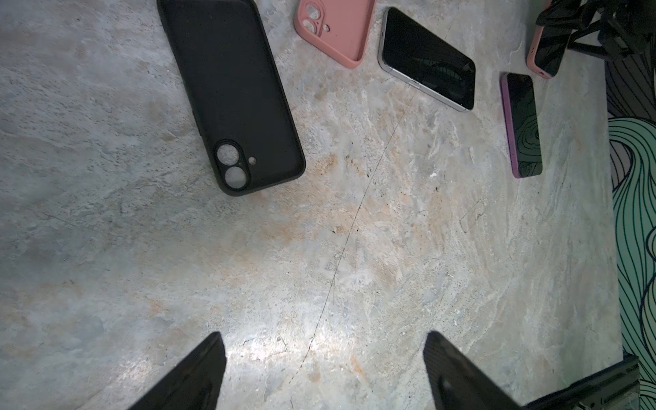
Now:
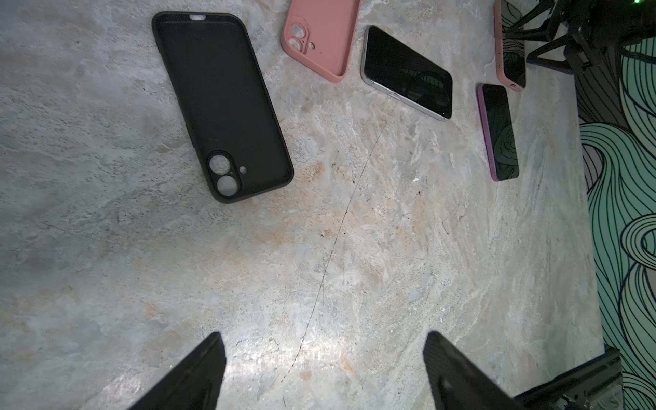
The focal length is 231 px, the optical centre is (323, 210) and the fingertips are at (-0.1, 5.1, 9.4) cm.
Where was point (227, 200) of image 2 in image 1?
[235, 193]
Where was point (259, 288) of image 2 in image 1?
[267, 286]
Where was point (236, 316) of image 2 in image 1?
[243, 314]
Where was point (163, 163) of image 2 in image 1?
[168, 152]
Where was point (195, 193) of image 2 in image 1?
[201, 184]
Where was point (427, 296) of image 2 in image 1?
[441, 298]
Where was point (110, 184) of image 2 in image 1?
[112, 173]
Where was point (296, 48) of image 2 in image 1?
[310, 30]
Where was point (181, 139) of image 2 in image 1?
[187, 126]
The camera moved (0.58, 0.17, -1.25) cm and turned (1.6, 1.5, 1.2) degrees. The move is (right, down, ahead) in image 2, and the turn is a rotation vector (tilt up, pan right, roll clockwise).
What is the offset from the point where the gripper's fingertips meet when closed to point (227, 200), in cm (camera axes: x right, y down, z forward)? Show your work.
Match in image 1: (235, 193)
Lens distortion: small
Without the rotation = (235, 193) rotated by (-1.6, -1.5, -1.2) degrees = (228, 201)
Parallax in x = 228 − 227 = 1 px, too small to triangulate
Depth by eye ≈ 19.0 cm
Right of the camera = (x − centre x) × depth ÷ focal length = (227 − 323) × 19.0 ÷ 231 = -7.9 cm
Down from the camera = (y − centre y) × depth ÷ focal length = (200 − 210) × 19.0 ÷ 231 = -0.8 cm
From the fingertips = (right, down, depth) − fingertips = (-7.9, -0.8, 19.0) − (-0.1, 5.1, 9.4) = (-7.8, -5.9, 9.6) cm
Would closing now pinch that exact spot? no
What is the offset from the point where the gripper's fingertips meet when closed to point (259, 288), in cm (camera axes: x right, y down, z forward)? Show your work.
Match in image 1: (267, 286)
Lens distortion: small
Without the rotation = (267, 286) rotated by (-1.6, -1.5, -1.2) degrees = (262, 295)
Parallax in y = 295 − 288 = 7 px, too small to triangulate
Depth by eye ≈ 20.1 cm
Right of the camera ≈ -5.5 cm
Down from the camera ≈ 6.3 cm
From the fingertips = (right, down, depth) − fingertips = (-5.5, 6.3, 20.1) − (-0.1, 5.1, 9.4) = (-5.4, 1.2, 10.7) cm
Would closing now pinch that exact spot? no
